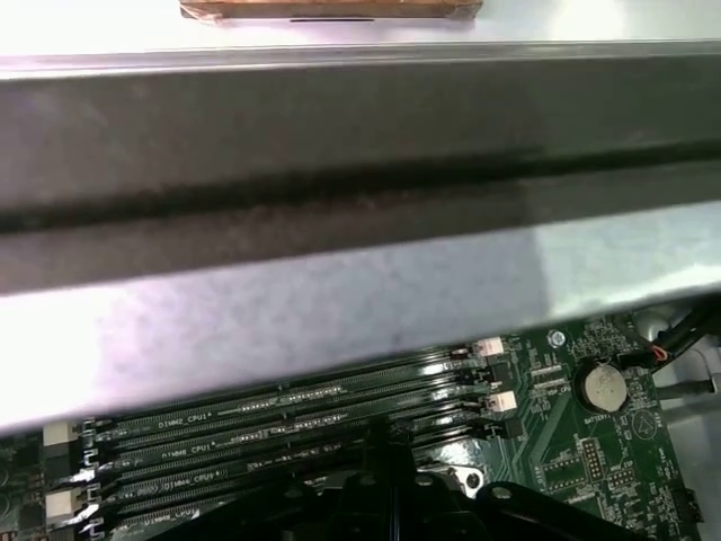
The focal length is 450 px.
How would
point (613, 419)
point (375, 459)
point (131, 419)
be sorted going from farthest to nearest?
point (613, 419), point (131, 419), point (375, 459)

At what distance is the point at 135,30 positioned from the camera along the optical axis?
0.210 metres

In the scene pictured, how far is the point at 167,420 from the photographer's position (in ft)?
0.502

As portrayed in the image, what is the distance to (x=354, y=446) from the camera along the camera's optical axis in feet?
0.547

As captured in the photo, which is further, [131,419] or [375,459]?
[131,419]

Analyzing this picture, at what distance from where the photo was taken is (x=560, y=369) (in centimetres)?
19.3

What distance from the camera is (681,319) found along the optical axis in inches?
8.87

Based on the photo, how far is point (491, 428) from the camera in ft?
0.552

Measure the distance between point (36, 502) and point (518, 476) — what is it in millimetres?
174

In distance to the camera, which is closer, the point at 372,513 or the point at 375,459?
the point at 372,513

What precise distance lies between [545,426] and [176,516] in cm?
14.7

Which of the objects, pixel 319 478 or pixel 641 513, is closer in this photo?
pixel 319 478

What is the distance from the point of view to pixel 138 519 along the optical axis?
5.87 inches

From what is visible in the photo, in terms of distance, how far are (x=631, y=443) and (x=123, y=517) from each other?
0.665ft

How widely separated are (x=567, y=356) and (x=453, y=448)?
2.61 inches

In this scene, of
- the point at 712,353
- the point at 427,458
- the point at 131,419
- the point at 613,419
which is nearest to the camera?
the point at 131,419

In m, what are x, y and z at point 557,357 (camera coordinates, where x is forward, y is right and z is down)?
(0.194, 0.086, 0.035)

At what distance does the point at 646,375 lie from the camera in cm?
20.1

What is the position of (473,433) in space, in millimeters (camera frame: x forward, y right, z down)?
(175, 45, 61)

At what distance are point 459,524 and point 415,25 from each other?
0.797ft

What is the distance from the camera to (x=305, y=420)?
0.166 m

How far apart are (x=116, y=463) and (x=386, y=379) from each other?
98mm

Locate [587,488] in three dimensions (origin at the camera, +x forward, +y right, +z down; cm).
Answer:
(18.4, 9.5, 8.8)
